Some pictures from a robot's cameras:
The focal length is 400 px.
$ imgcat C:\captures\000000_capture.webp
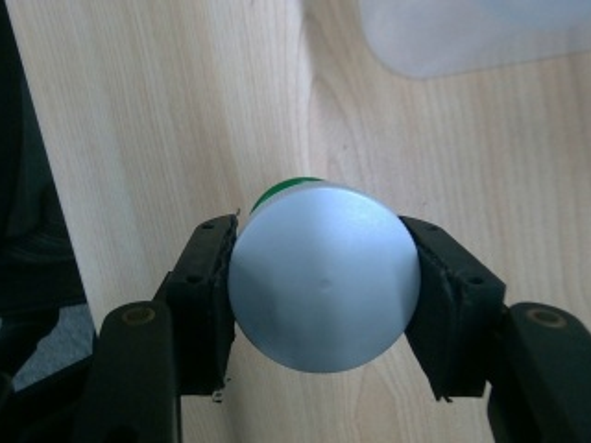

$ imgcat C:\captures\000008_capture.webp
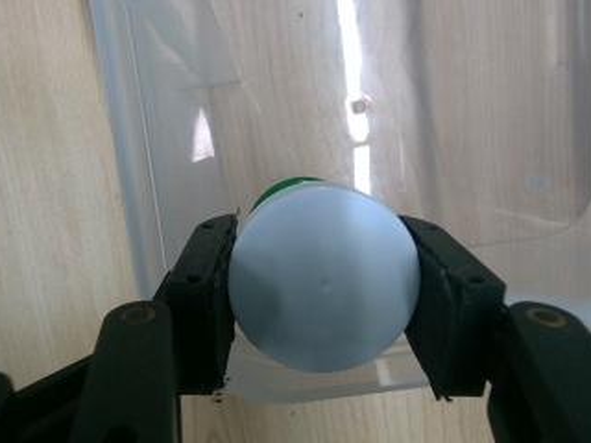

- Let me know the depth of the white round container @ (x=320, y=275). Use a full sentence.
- Looking through the camera, the white round container @ (x=320, y=275) is about 8.2 cm away.
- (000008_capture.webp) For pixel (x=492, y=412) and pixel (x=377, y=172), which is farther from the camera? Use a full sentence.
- Of the two, pixel (x=492, y=412) and pixel (x=377, y=172), the farther is pixel (x=377, y=172).
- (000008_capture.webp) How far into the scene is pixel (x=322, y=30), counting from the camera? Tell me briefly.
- The camera's distance to pixel (x=322, y=30) comes out to 18.2 cm.
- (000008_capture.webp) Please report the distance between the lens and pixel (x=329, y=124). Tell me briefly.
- The camera's distance to pixel (x=329, y=124) comes out to 18.8 cm.
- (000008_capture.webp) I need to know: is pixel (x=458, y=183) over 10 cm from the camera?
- Yes
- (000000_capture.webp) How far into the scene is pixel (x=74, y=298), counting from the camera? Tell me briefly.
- Pixel (x=74, y=298) has a depth from the camera of 34.2 cm.
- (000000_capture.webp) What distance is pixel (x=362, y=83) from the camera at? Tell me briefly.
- Pixel (x=362, y=83) appears at a camera distance of 19.3 cm.
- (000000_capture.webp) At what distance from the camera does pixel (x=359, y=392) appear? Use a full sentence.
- By my estimate, pixel (x=359, y=392) is 21.4 cm from the camera.
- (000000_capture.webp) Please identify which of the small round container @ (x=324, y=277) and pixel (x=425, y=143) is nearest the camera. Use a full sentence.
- Looking at the small round container @ (x=324, y=277) and pixel (x=425, y=143), what sits nearer the lens is the small round container @ (x=324, y=277).
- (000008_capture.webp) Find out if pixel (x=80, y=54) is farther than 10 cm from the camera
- Yes
